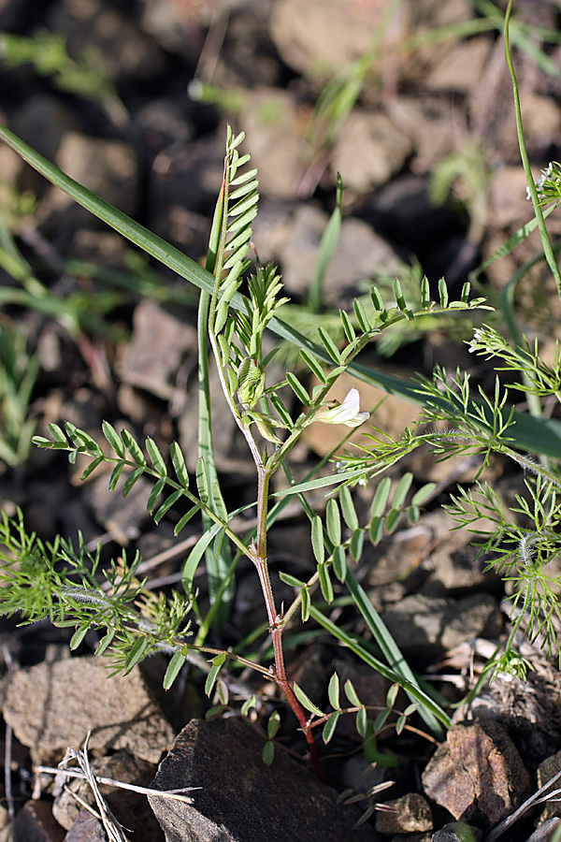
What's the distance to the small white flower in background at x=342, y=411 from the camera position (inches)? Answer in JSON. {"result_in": 10.6}
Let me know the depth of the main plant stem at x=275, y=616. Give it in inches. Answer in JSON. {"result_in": 11.8}
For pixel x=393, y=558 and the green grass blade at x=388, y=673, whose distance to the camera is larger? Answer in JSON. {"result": "pixel x=393, y=558"}
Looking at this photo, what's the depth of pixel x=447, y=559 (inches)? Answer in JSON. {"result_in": 15.1}
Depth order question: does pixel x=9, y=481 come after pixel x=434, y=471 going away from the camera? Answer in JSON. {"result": true}
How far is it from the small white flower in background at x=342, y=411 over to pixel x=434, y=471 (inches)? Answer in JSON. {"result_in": 6.0}
